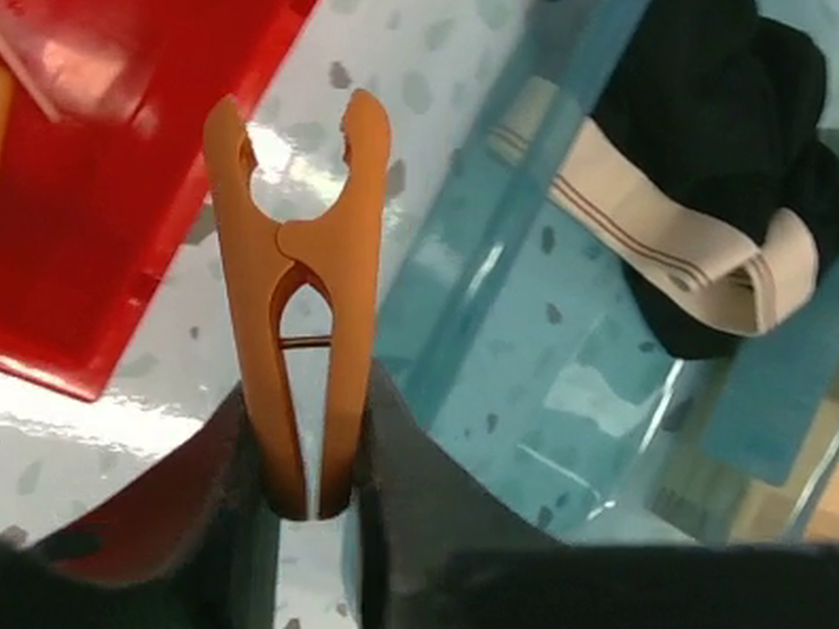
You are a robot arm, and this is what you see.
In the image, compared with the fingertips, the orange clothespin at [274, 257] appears higher.
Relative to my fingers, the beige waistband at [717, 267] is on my right.
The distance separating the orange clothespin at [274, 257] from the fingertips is 0.044 metres.
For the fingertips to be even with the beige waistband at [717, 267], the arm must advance 0.144 metres.
